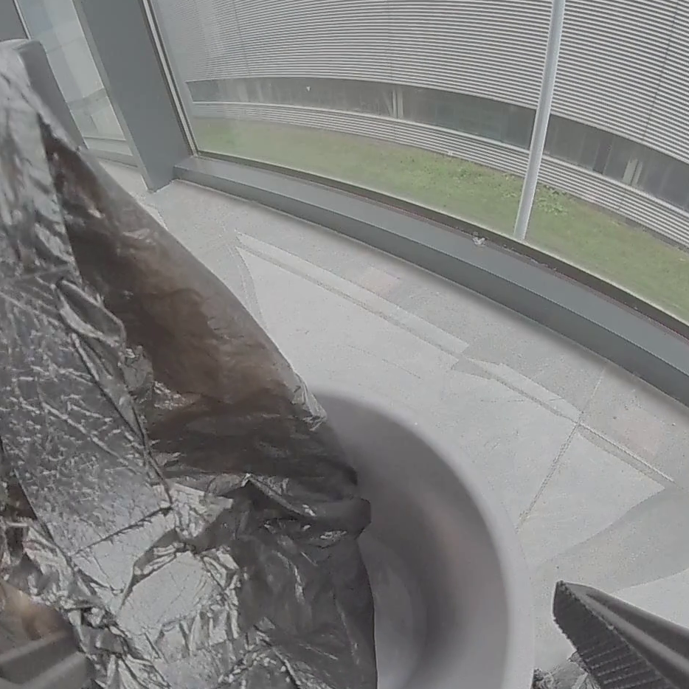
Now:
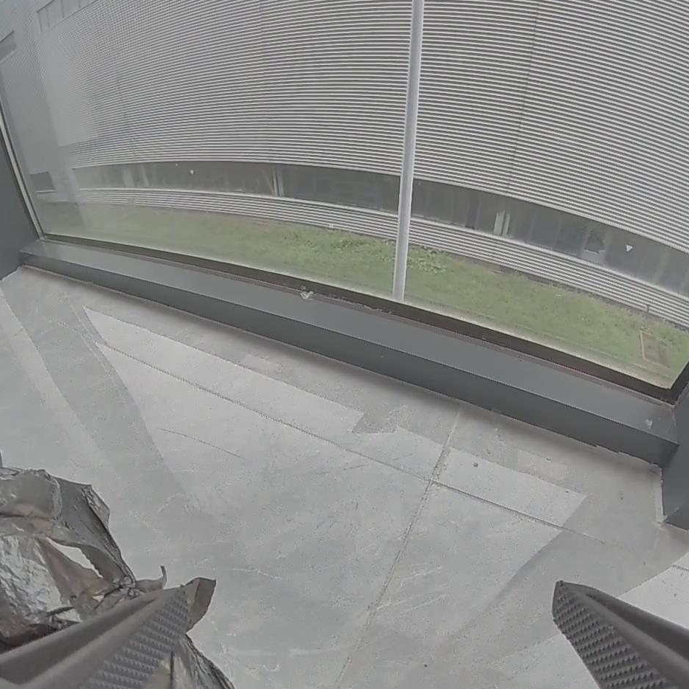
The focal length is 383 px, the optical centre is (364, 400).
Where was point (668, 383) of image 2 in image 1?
out of view
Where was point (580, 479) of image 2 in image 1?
out of view
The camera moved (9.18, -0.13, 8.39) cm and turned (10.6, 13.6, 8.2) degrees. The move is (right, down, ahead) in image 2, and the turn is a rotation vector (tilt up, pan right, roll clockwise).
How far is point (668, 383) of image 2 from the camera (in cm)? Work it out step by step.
Match in image 1: out of view, so can't triangulate
Depth by eye ≈ 40.4 cm
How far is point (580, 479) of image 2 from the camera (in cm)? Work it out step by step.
Match in image 1: out of view, so can't triangulate
Depth by eye ≈ 38.7 cm
